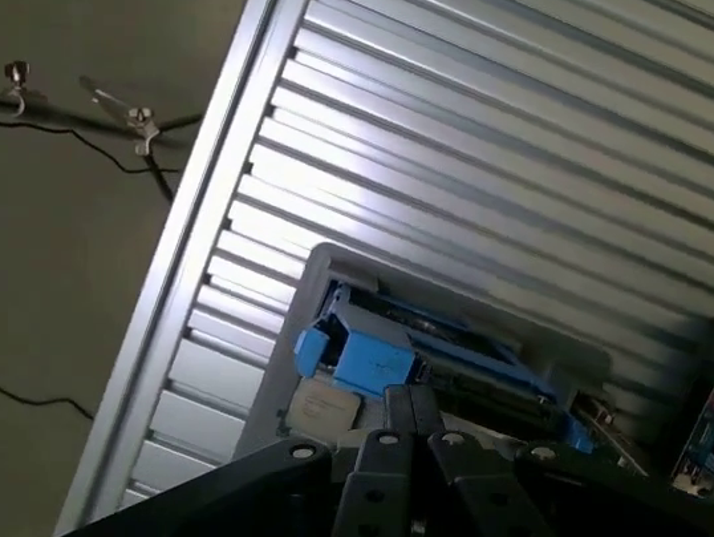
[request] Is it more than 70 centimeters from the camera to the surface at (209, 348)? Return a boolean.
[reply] false
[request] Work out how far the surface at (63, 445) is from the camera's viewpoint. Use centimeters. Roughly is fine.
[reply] 130 centimeters
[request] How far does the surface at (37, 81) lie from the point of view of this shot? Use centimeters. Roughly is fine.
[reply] 122 centimeters
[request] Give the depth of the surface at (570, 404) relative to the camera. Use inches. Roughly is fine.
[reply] 12 inches
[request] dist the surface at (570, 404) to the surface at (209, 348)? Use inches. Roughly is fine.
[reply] 9 inches
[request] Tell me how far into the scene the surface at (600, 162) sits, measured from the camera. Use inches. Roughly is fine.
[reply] 13 inches
